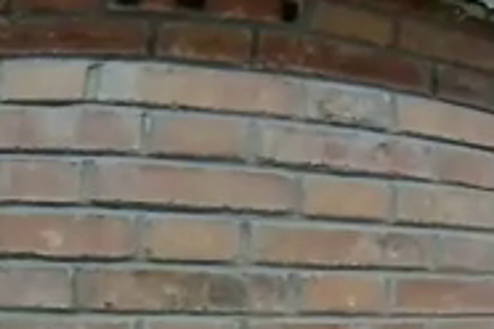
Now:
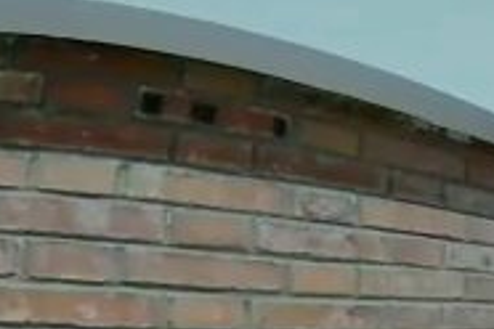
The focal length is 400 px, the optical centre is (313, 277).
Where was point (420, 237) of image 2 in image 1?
[476, 150]
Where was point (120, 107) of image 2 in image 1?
[93, 2]
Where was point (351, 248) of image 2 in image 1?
[384, 159]
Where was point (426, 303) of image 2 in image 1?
[483, 235]
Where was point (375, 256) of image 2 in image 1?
[416, 171]
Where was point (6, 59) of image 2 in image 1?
out of view
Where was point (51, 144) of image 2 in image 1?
[16, 51]
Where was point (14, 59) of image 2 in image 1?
out of view
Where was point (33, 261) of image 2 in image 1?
out of view
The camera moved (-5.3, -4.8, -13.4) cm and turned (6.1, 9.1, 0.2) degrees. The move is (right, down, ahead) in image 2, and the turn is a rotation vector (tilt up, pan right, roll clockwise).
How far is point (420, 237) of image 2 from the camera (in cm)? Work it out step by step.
Same point in image 1: (476, 150)
Lens distortion: too large to triangulate
Depth ≈ 70.6 cm
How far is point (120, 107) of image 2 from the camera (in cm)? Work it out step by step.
Same point in image 1: (93, 2)
Lens distortion: too large to triangulate
Depth ≈ 50.5 cm
